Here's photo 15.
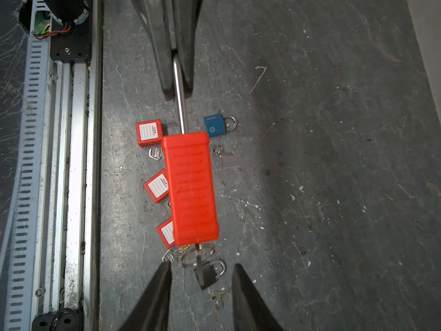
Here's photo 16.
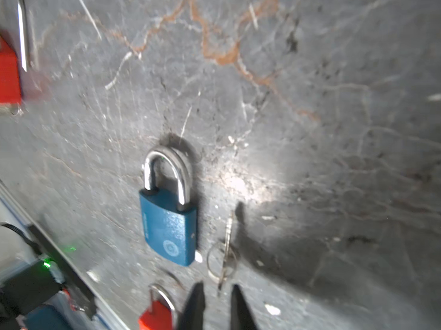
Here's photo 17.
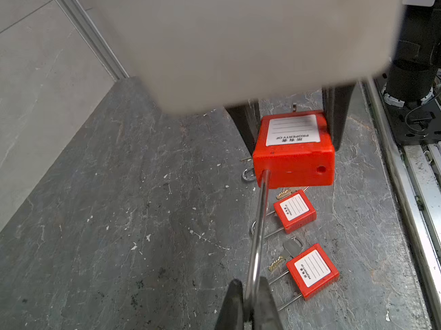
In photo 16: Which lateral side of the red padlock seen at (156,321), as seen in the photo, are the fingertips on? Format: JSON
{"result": "right"}
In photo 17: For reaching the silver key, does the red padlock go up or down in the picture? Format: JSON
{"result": "down"}
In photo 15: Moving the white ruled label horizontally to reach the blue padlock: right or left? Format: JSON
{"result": "right"}
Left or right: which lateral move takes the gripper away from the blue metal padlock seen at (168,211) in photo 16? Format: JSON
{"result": "right"}
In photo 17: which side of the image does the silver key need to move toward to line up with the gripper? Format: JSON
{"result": "left"}
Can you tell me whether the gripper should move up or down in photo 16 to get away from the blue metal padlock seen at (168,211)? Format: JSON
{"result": "down"}
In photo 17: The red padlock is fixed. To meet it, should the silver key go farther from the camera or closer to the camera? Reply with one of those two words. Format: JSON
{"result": "closer"}
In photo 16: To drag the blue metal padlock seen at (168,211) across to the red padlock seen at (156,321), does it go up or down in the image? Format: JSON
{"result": "down"}
